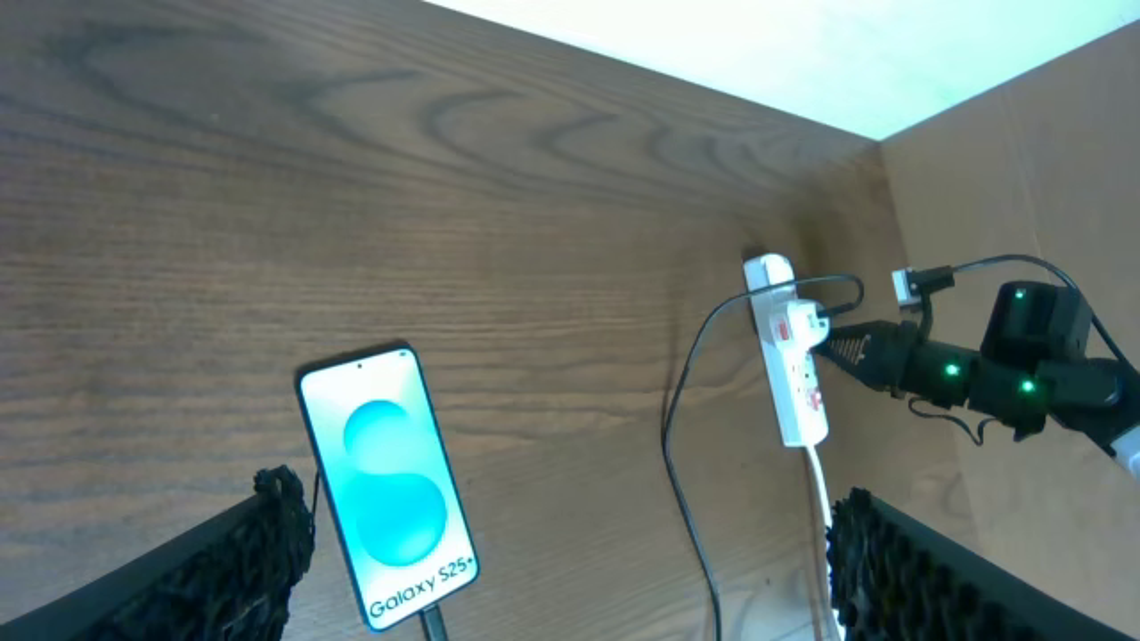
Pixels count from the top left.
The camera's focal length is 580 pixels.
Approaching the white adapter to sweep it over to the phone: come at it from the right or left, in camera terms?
right
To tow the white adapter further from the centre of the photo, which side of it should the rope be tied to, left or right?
right
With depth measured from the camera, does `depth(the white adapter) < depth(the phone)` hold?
no
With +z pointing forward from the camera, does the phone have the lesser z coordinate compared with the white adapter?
yes
